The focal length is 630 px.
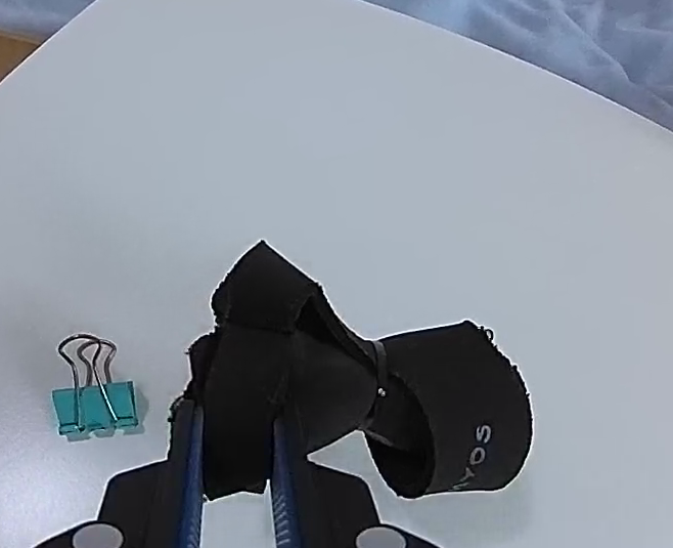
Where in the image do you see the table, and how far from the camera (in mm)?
(334, 116), 266 mm

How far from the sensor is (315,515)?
0.09 metres

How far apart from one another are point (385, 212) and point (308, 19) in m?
0.12

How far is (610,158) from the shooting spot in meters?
0.27

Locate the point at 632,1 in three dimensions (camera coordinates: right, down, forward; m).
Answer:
(0.246, -0.212, 0.432)

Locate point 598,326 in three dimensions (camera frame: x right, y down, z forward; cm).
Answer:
(10.0, 1.9, 22.4)

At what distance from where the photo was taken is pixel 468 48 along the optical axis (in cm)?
30.2

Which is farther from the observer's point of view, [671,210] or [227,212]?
[671,210]

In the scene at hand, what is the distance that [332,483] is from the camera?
96 millimetres

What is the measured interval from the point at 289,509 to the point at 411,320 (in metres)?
0.13

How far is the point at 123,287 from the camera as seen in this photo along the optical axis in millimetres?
212

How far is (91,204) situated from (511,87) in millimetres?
200

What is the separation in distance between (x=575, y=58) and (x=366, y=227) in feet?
0.69

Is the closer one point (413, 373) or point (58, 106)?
point (413, 373)

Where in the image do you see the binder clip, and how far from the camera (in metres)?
[96, 403], 0.182 metres

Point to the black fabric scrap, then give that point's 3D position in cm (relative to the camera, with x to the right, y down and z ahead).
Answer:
(334,392), at (0.0, 2.5, 13.0)

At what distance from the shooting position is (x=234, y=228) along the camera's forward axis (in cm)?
23.0

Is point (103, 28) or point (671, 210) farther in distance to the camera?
point (103, 28)

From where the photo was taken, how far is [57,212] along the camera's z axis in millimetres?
226

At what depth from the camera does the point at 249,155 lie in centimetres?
24.9
